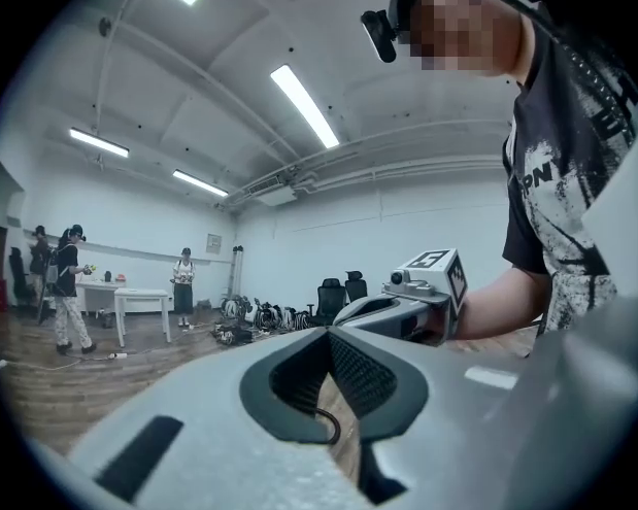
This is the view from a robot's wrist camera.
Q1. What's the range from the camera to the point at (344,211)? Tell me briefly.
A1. Maybe 301 cm.

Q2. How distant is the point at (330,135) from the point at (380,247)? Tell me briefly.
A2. The distance is about 191 cm.

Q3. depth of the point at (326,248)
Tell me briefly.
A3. Roughly 309 cm from the viewpoint.

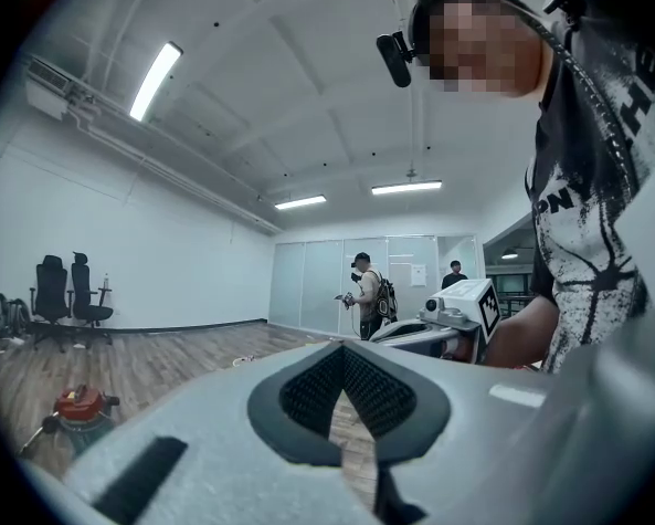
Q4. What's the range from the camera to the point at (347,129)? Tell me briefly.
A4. Maybe 238 cm.

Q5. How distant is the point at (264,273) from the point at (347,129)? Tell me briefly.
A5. The distance is about 408 cm.

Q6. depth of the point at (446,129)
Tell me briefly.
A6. Roughly 192 cm from the viewpoint.

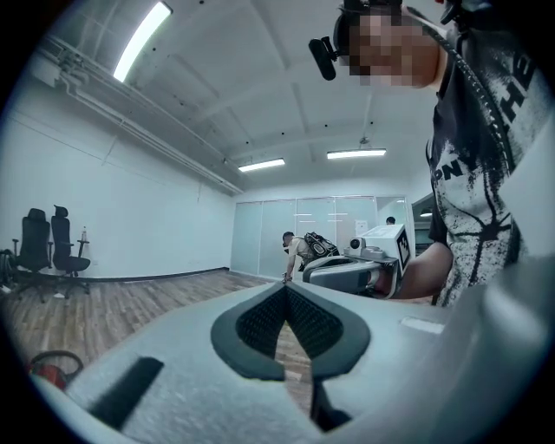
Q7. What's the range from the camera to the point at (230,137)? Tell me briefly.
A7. Maybe 302 cm.

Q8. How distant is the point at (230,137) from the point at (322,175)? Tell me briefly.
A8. The distance is about 276 cm.

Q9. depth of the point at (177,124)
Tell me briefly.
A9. Roughly 199 cm from the viewpoint.

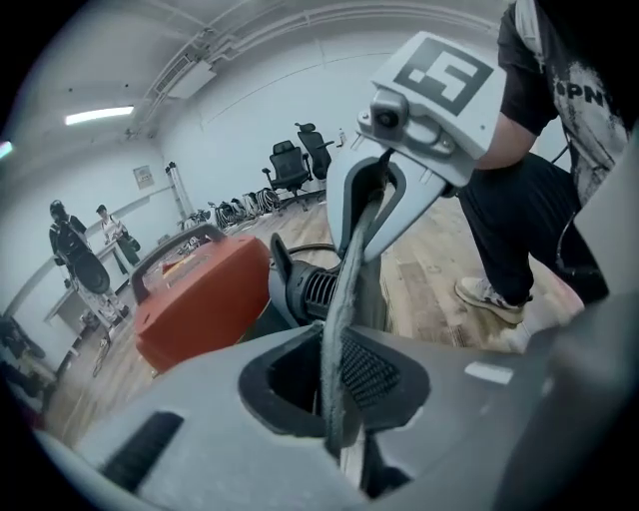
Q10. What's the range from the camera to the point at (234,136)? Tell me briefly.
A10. Maybe 209 cm.

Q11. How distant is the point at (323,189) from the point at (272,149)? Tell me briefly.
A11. The distance is about 114 cm.

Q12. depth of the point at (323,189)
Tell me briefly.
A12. Roughly 250 cm from the viewpoint.

